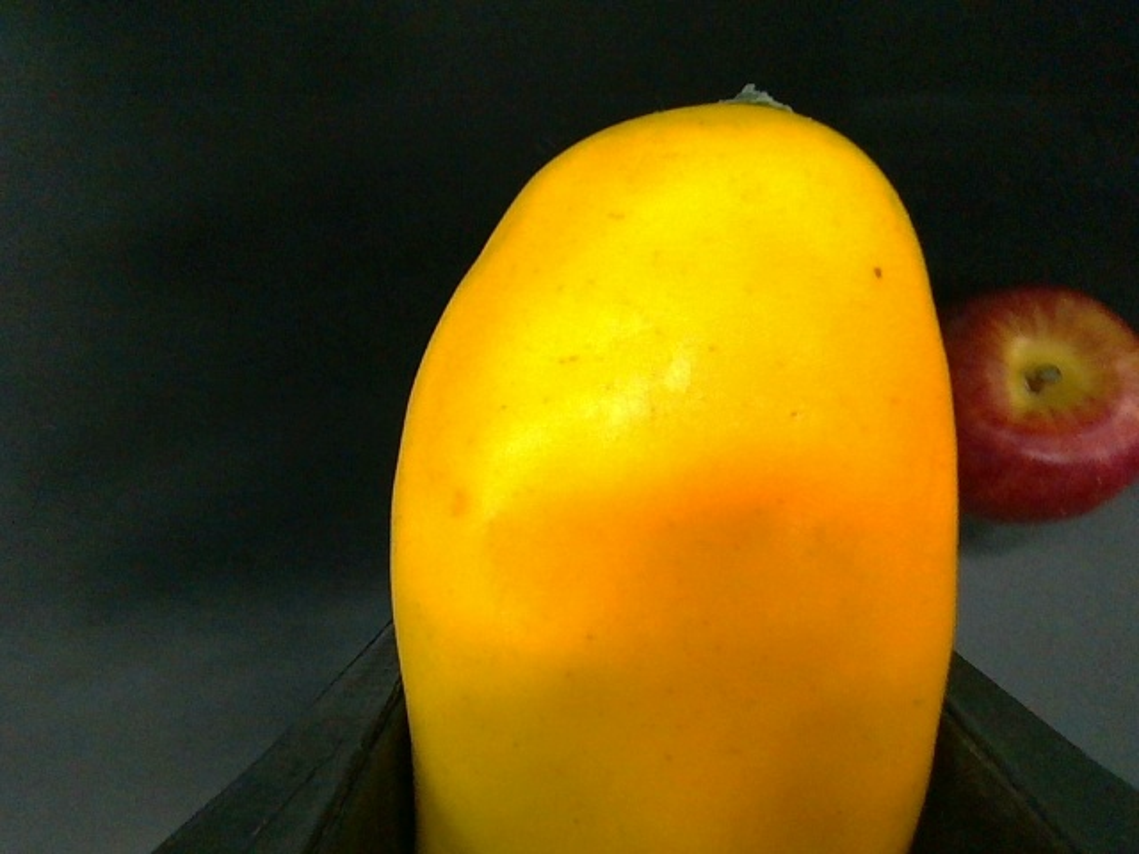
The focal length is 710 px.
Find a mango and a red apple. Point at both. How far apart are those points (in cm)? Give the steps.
Mango: at (678, 463), depth ≈ 5.9 cm
Red apple: at (1042, 401), depth ≈ 18.9 cm
Gap in the image plane ≈ 11.9 cm
Depth gap = 18.9 − 5.9 = 13.0 cm
Total distance = √(gap in the image plane² + depth gap²) = √(11.9² + 13.0²) = 17.6 cm
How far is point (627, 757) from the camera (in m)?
0.061
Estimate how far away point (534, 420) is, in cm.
6.1
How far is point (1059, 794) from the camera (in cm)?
6.5
